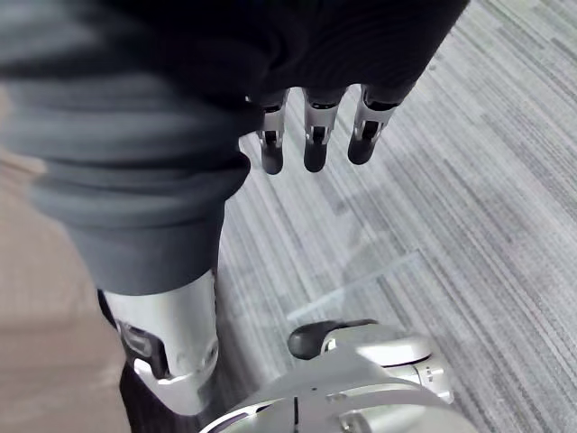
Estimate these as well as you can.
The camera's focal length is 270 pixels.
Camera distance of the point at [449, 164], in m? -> About 0.637 m from the camera.
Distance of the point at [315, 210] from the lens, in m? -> Somewhere near 0.668 m.
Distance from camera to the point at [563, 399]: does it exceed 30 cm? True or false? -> True.
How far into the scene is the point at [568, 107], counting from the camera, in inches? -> 24.8 in.
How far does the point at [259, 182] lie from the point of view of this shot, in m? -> 0.730 m or so.
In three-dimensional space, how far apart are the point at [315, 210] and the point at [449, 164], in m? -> Looks like 0.327 m.
